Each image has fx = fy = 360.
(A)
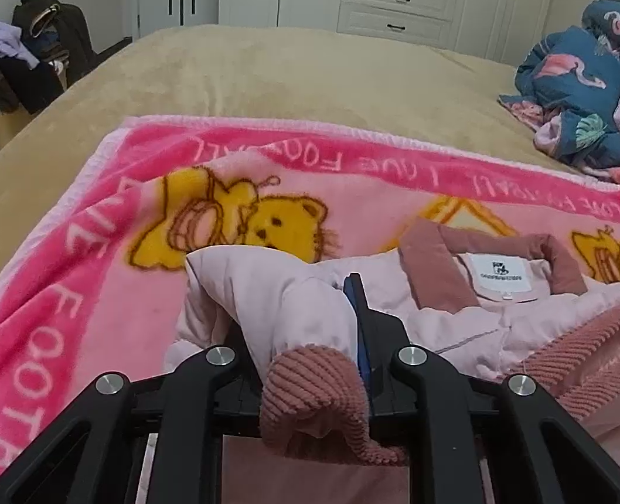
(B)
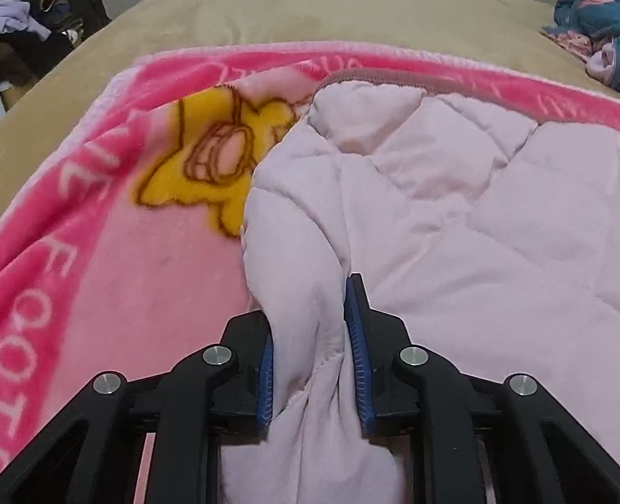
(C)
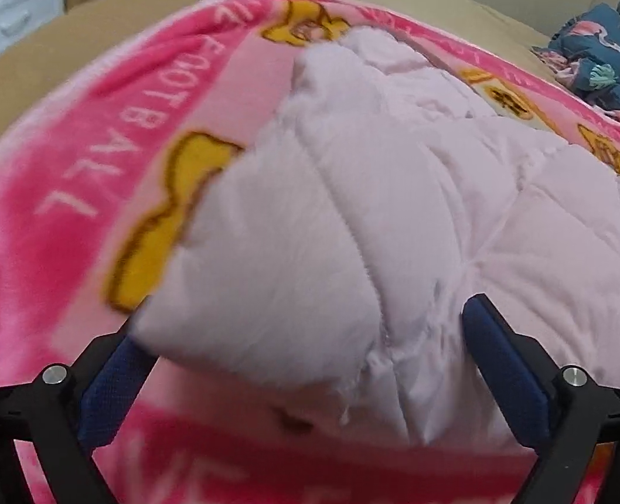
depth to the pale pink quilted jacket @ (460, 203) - 0.149 metres
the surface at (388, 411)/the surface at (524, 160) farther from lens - The surface at (524, 160)
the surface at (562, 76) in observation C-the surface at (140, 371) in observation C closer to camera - The surface at (140, 371) in observation C
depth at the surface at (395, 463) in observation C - 0.168 metres
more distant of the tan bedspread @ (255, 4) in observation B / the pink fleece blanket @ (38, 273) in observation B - The tan bedspread
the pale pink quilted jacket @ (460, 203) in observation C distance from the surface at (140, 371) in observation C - 0.140 metres
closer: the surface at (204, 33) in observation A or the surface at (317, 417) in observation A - The surface at (317, 417) in observation A
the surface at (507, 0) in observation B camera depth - 0.933 metres
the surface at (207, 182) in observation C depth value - 0.256 metres
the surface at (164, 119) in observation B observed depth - 0.303 metres
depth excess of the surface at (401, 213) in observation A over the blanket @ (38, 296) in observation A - 0.174 metres
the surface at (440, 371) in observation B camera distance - 0.072 metres
